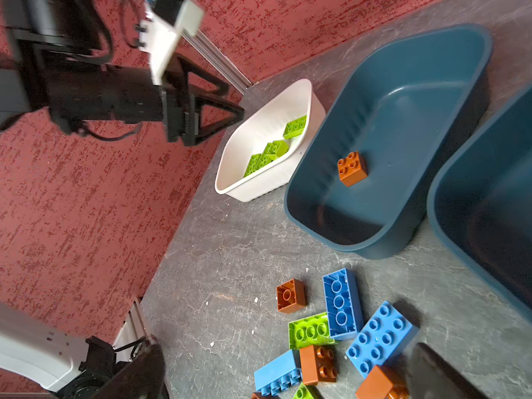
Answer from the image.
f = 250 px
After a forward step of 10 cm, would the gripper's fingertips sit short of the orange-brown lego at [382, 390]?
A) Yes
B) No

B

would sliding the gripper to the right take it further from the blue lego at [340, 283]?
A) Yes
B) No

B

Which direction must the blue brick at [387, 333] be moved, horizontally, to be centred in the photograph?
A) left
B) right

A

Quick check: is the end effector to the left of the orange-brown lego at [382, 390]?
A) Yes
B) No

A

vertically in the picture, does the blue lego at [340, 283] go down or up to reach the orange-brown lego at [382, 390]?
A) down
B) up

A

